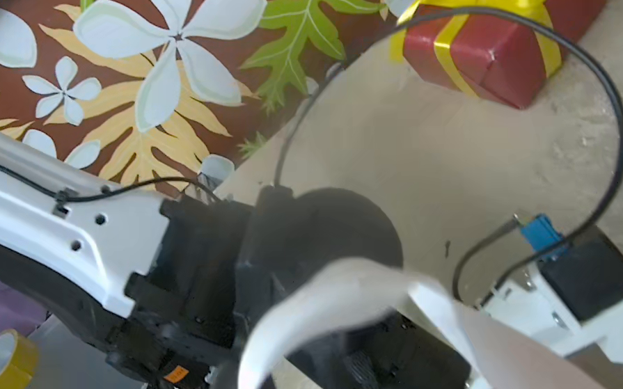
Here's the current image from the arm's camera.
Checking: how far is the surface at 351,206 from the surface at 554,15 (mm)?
330 millimetres
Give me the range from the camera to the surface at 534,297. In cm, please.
23.9 centimetres
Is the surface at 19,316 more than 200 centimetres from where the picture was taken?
no
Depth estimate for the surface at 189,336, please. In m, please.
0.259 metres
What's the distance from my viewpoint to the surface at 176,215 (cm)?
27.4 centimetres
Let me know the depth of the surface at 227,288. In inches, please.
10.8 inches
